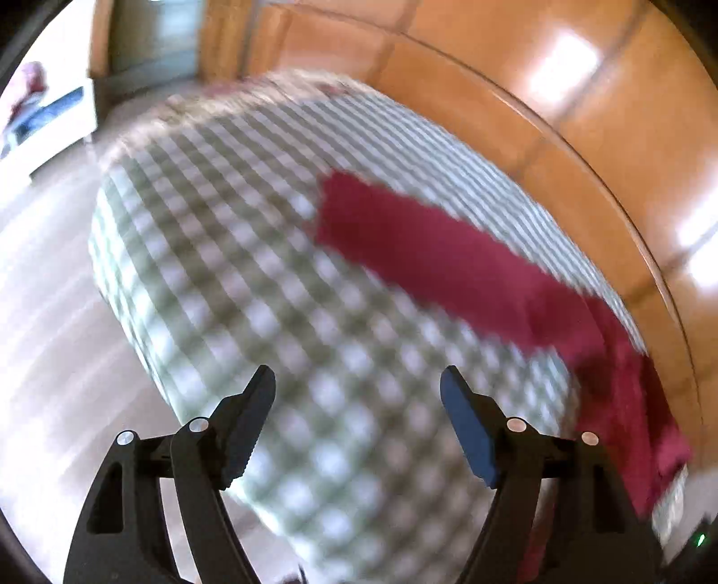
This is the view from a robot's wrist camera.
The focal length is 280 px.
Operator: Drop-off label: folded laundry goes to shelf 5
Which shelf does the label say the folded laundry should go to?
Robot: Shelf 5
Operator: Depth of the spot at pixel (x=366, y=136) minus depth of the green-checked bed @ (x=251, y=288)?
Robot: 16.4cm
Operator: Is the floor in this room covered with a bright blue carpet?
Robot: No, the floor is a pale, greyish wood-look surface.
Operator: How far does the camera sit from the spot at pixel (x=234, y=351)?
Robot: 14.7cm
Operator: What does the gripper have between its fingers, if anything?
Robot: Nothing
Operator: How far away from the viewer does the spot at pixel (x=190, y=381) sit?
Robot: 12.9cm
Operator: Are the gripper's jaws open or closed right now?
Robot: The gripper's jaws are open.
